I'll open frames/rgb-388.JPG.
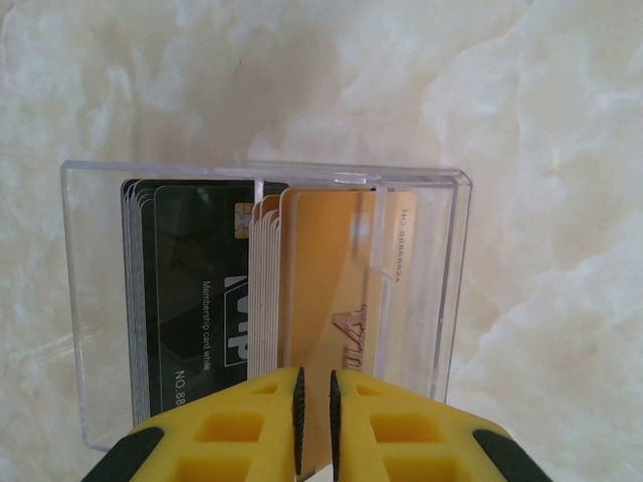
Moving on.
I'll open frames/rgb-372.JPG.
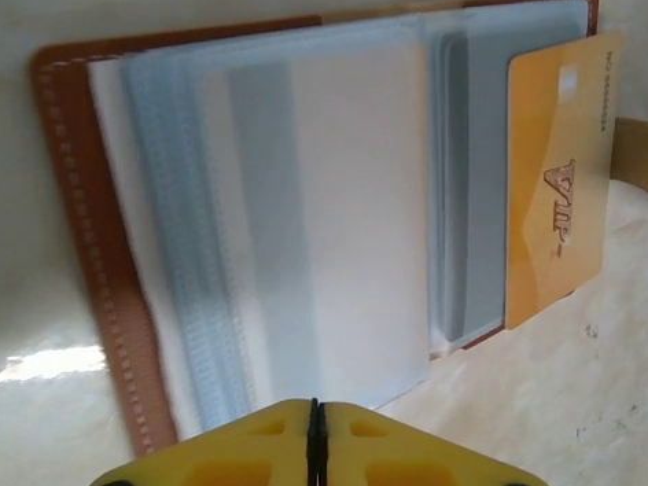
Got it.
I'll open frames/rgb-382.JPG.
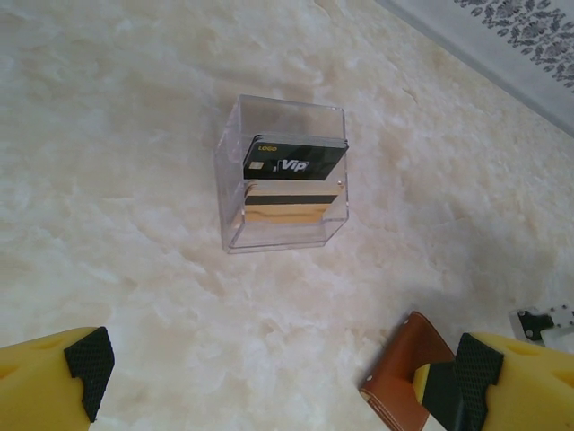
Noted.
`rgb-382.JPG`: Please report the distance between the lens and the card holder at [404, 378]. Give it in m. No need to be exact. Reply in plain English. From where the picture was taken, the card holder at [404, 378] is about 0.34 metres away.
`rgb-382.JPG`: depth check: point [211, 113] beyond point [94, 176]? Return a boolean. true
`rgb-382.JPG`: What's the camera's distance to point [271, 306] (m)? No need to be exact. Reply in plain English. Measured from the camera, point [271, 306] is 0.32 metres away.
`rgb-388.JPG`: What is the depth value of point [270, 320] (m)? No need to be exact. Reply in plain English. The range from the camera to point [270, 320] is 0.11 metres.
